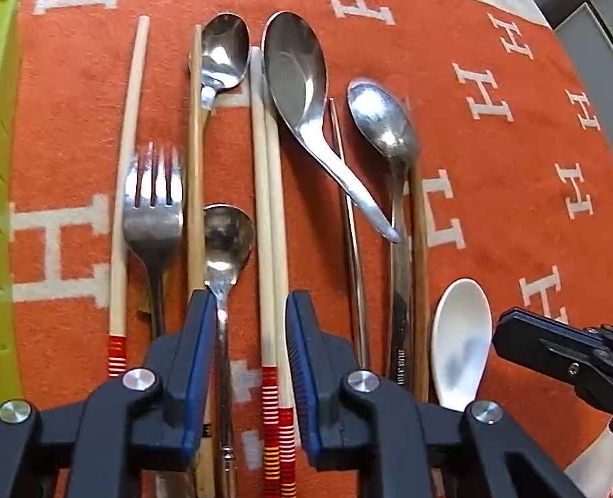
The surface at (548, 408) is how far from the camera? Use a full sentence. The image puts the surface at (548, 408) at a depth of 21.3 centimeters.
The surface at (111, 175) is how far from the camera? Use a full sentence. The image puts the surface at (111, 175) at a depth of 14.9 centimeters.
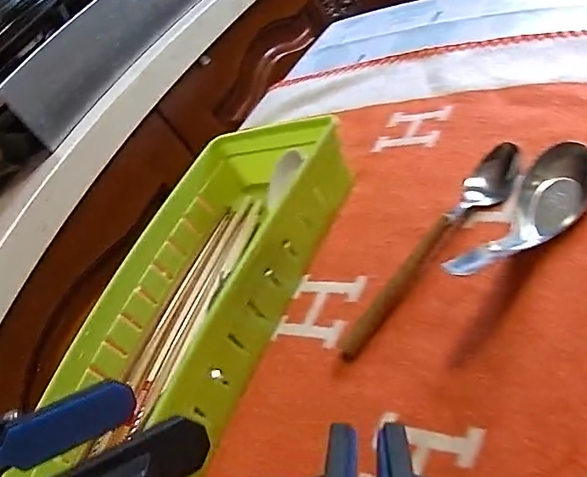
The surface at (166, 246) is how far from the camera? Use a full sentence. The image puts the surface at (166, 246) at a depth of 35.3 centimeters.
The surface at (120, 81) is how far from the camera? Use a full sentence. The image puts the surface at (120, 81) at a depth of 52.3 centimeters.
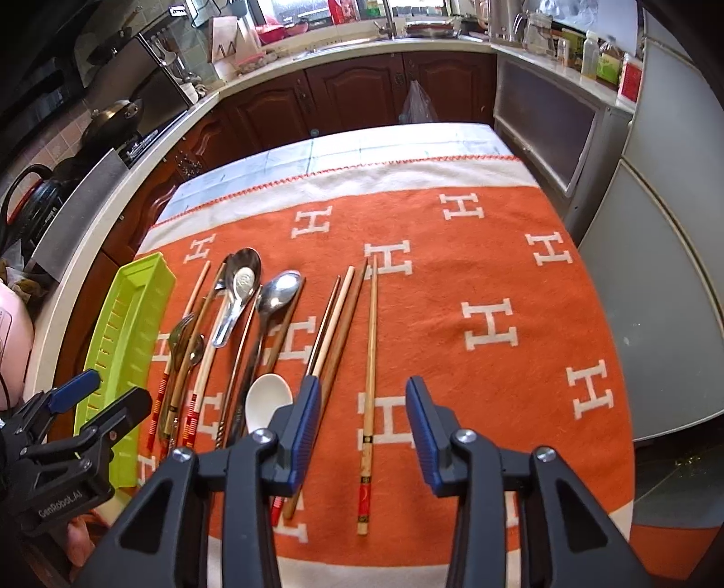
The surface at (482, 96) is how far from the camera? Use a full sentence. The image puts the surface at (482, 96) at a depth of 78.8 centimeters.
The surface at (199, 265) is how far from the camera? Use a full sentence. The image puts the surface at (199, 265) at a depth of 31.8 centimeters.
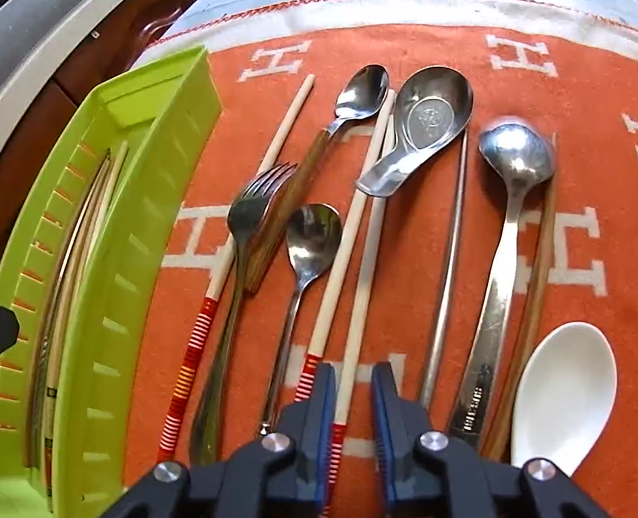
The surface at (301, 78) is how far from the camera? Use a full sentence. The image puts the surface at (301, 78) at a depth of 21.2 centimeters.
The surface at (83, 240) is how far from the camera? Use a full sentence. The image puts the surface at (83, 240) at a depth of 19.8 centimeters.
